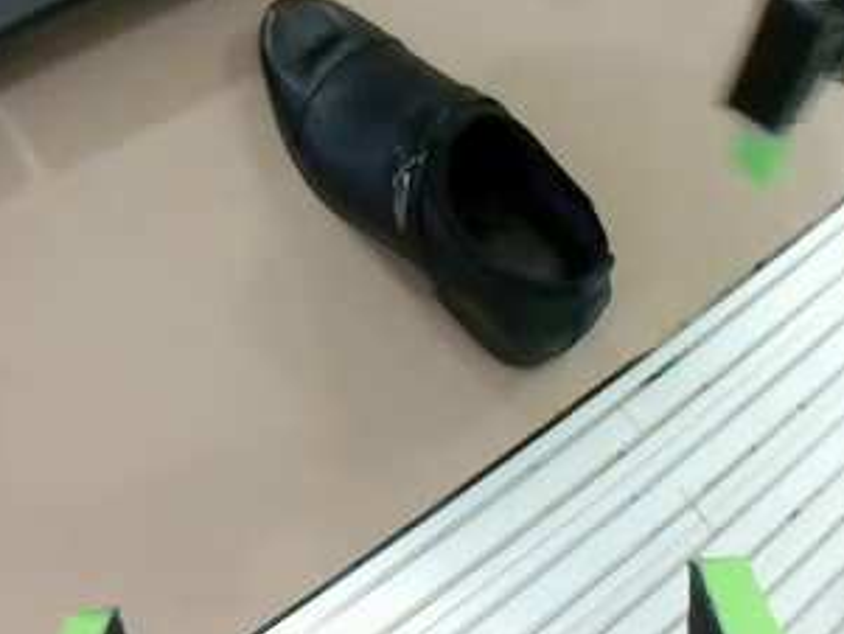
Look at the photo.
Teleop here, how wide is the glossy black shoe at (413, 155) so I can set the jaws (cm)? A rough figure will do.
Approx. 10 cm.
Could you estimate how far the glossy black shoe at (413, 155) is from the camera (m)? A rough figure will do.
Approx. 0.52 m.
